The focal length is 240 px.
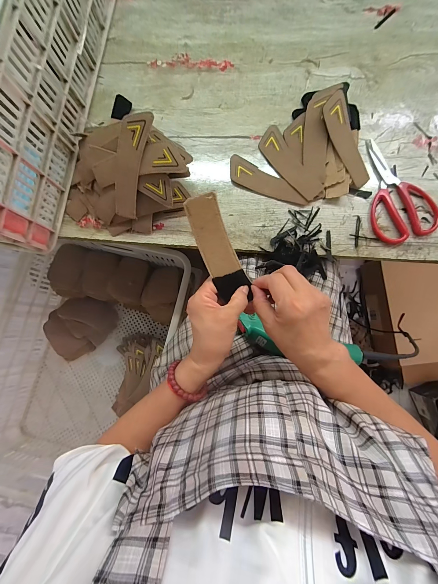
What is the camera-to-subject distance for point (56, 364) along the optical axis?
2.518ft

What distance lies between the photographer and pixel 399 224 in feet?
1.358

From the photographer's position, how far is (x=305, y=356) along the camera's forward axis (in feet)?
0.873

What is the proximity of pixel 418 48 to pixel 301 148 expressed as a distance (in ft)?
1.016

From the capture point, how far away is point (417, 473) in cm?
20.2

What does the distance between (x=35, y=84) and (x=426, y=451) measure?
68.2 cm

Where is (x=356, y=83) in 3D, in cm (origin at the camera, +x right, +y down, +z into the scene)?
(26.2, -39.7, 46.3)

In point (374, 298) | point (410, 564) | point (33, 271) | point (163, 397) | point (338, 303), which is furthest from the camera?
point (374, 298)

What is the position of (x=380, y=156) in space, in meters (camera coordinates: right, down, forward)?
(0.291, -0.244, 0.437)

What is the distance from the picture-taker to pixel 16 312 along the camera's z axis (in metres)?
0.636

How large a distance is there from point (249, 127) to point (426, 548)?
1.883 feet

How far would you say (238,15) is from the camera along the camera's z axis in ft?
1.639

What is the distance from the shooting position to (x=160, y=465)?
197 mm

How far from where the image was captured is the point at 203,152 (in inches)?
18.28

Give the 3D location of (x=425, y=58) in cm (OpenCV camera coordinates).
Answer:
(39.1, -44.3, 46.1)

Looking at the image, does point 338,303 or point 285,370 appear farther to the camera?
point 338,303

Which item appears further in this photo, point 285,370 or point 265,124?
point 265,124

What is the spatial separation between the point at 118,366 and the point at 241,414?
2.136ft

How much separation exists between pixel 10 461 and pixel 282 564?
2.614ft

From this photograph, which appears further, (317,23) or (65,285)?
(65,285)

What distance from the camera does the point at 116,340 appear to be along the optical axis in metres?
0.766

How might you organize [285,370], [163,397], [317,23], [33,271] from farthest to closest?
[33,271]
[317,23]
[285,370]
[163,397]

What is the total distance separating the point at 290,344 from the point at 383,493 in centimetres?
13.3
